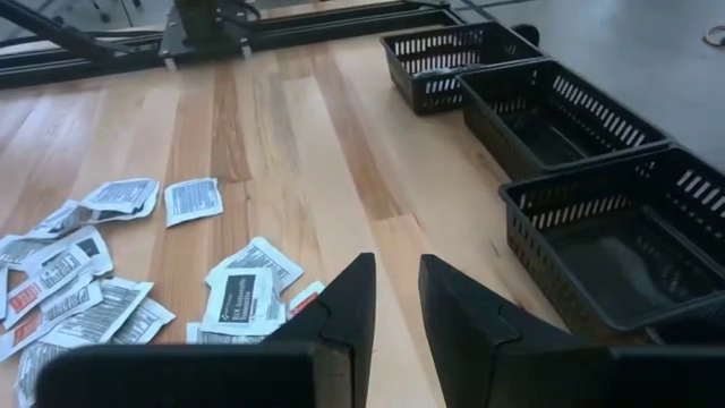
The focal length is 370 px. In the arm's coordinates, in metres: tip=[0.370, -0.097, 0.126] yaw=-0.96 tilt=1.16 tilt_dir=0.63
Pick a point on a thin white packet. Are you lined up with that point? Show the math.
Thin white packet: pixel (39, 287)
Spot straight below the gripper: below the picture
Gap right in the picture ≈ -0.254 m
Gap up in the picture ≈ 0.082 m
Picture right, in the arm's axes = (cos(yaw), sin(yaw)) = (cos(-0.96), sin(-0.96)) = (0.574, -0.819)
Picture up, in the arm's axes = (-sin(yaw), cos(yaw)) = (0.819, 0.574)
Move = gap right × picture right + gap up × picture up = -0.254 × (0.574, -0.819) + 0.082 × (0.819, 0.574) = (-0.079, 0.255) m
Goal = tip + move = (0.370, -0.097) + (-0.079, 0.255) = (0.291, 0.158) m
Length of the move = √((-0.079)² + 0.255²) = 0.267 m
Lined up (within 0.02 m)? 0.267 ≥ 0.02, so no
